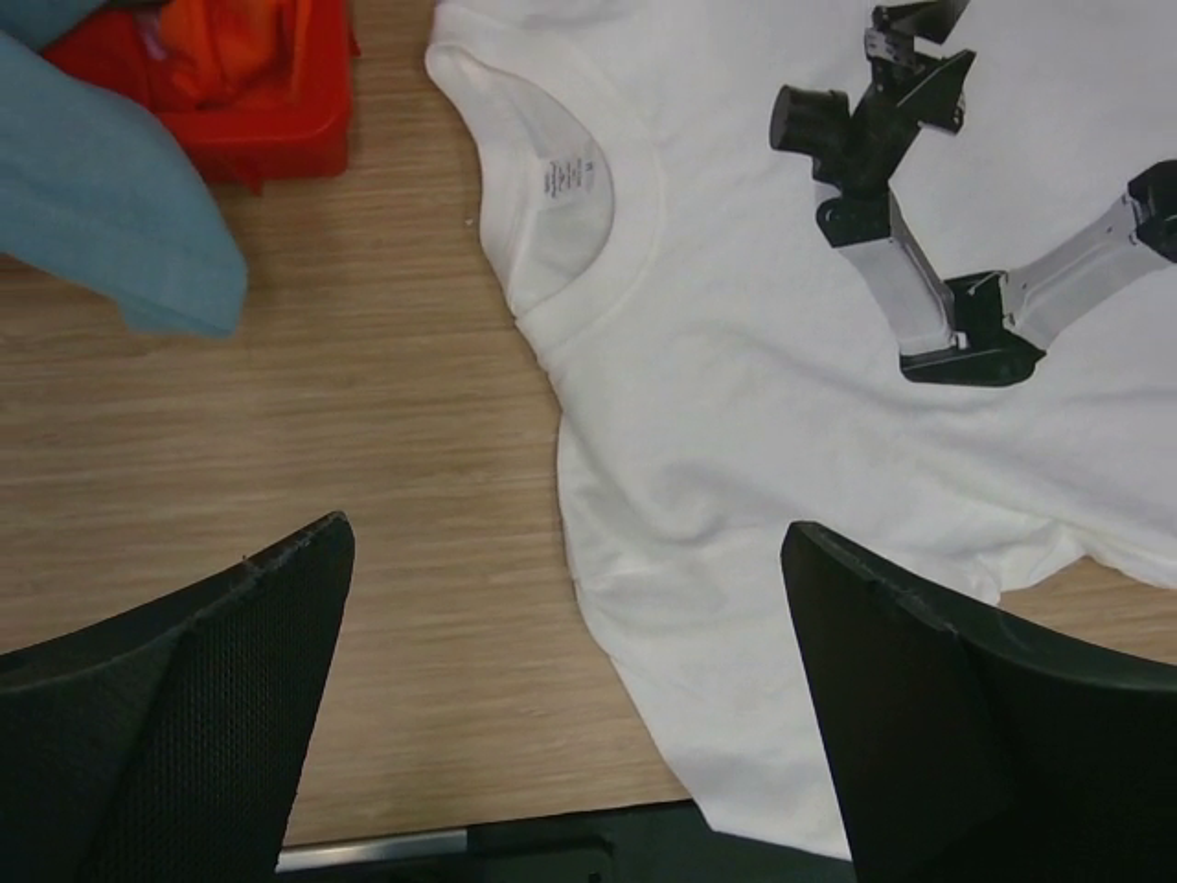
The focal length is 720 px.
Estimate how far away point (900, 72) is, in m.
0.378
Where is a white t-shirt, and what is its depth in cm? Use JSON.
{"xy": [718, 354], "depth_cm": 37.0}
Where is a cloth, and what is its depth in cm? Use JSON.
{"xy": [107, 206], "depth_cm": 24.8}
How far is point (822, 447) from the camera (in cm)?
37.2
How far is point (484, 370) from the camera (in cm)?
36.1
